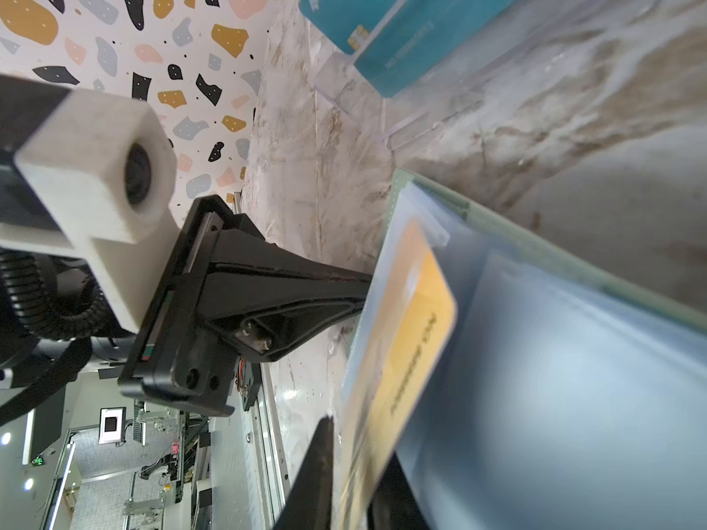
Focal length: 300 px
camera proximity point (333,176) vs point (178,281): Point (178,281)
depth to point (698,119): 6.3 centimetres
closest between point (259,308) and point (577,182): Point (577,182)
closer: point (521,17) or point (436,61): Point (521,17)
